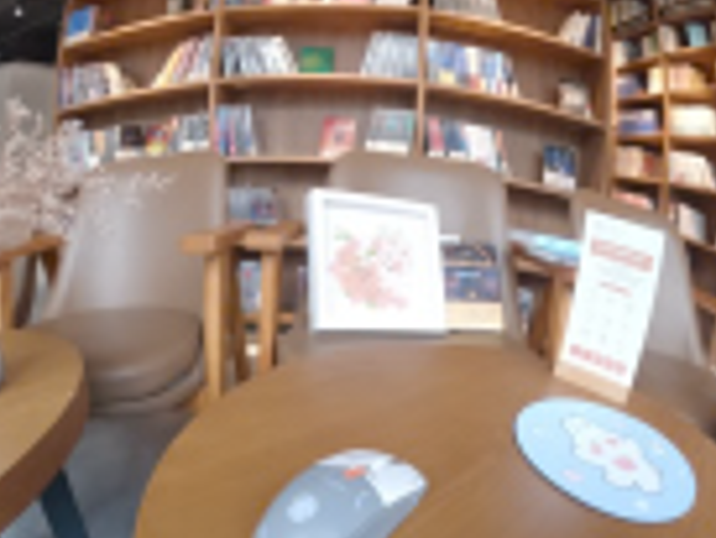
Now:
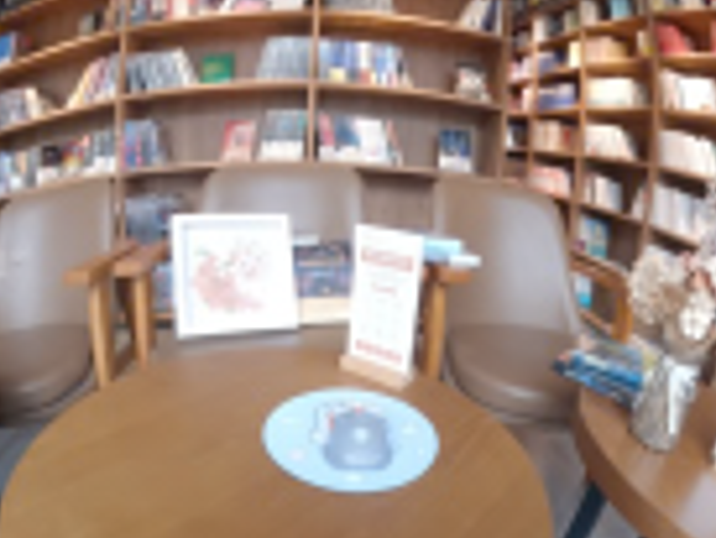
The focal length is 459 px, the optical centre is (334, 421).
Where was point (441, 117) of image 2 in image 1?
[543, 132]
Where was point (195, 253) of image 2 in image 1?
[336, 235]
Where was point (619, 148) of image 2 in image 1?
[703, 178]
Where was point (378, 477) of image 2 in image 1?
[662, 505]
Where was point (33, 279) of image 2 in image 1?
[124, 254]
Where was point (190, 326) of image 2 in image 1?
[329, 318]
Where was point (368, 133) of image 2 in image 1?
[478, 141]
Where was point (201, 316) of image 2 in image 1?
[340, 308]
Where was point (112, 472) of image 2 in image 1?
hidden
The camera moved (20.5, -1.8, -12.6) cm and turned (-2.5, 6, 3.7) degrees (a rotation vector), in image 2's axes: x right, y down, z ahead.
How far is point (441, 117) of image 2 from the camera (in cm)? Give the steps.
Match in image 1: (543, 132)
Lens distortion: too large to triangulate
Depth by eye ~ 184.9 cm
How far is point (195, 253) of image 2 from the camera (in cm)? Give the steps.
Match in image 1: (336, 235)
Lens distortion: too large to triangulate
Depth by eye ~ 95.7 cm
